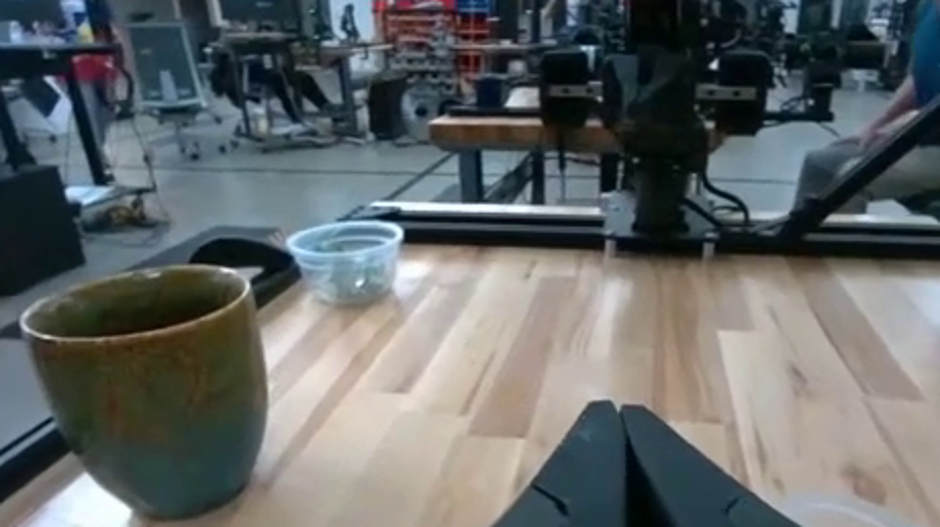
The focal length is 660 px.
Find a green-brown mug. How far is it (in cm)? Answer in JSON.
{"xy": [144, 340], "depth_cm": 28.5}
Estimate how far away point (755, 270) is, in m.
0.682
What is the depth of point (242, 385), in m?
0.332
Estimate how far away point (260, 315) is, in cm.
58.4
